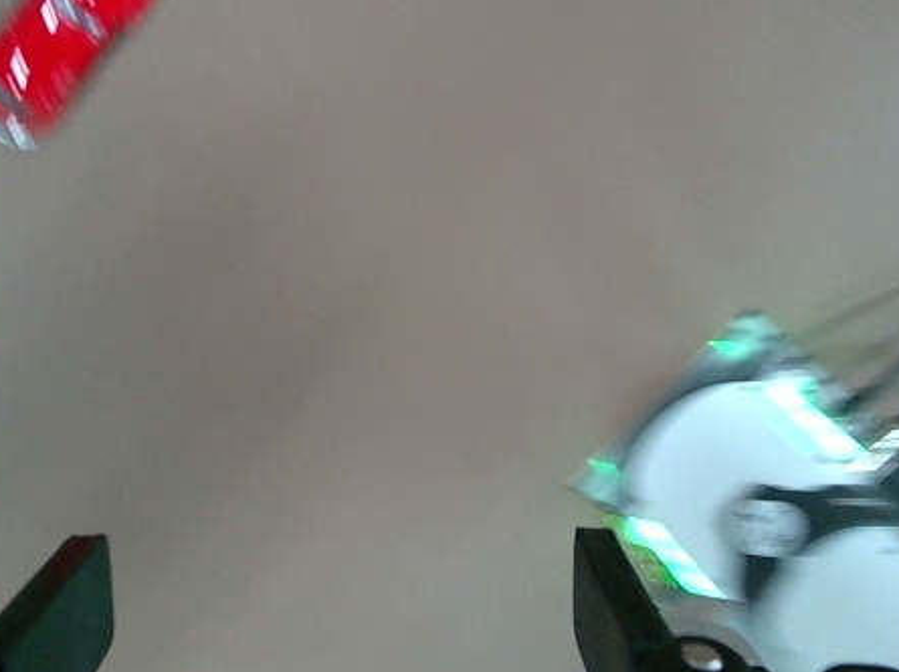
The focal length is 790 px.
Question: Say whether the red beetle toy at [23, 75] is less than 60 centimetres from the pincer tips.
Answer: Yes.

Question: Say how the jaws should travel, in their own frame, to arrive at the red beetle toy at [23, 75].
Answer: Left by 17.0 centimetres, then up by 12.8 centimetres, then forward by 22.2 centimetres.

